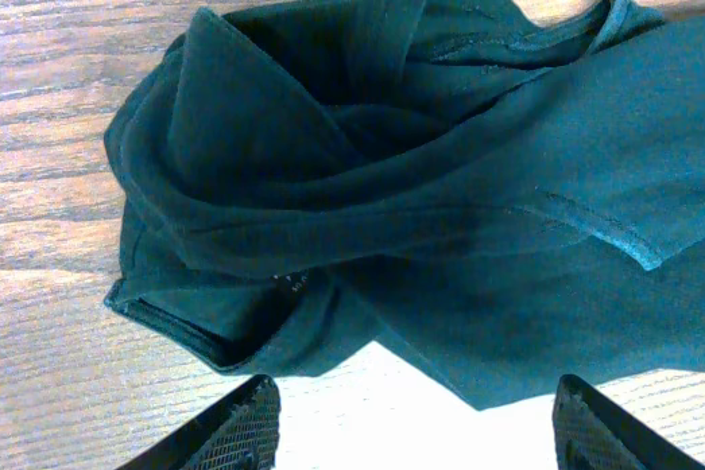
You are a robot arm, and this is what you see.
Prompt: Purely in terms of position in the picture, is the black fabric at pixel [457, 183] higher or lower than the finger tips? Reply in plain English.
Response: The black fabric at pixel [457, 183] is higher in the picture.

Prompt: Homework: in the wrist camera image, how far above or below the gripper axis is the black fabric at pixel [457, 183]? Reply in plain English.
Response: Just 2.1 cm up.

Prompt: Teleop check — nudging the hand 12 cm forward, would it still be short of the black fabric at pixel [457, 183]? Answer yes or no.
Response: No

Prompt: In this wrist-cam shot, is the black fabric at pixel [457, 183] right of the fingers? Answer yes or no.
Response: Yes

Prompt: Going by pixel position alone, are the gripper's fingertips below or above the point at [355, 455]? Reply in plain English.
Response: The gripper's fingertips appear above the point at [355, 455] in the picture.

